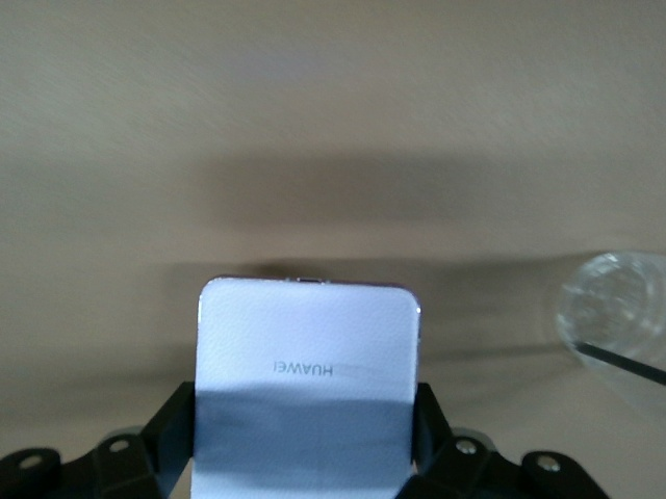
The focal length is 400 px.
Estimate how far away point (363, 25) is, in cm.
16.3
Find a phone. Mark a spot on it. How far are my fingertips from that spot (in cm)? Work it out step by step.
Where the fingertips would meet: at (309, 397), depth ≈ 16.4 cm
Phone: at (306, 378), depth ≈ 13.1 cm
Ahead = object depth - fingertip depth = 13.1 - 16.4 = -3.3 cm
Right of the fingertips ≈ 0.1 cm
Down from the fingertips ≈ -1.8 cm
Straight-line distance = sqrt(ahead^2 + right^2 + down^2) = sqrt((-3.3)^2 + 0.1^2 + (-1.8)^2) = 3.8 cm
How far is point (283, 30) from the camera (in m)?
0.159
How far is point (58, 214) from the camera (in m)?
0.163
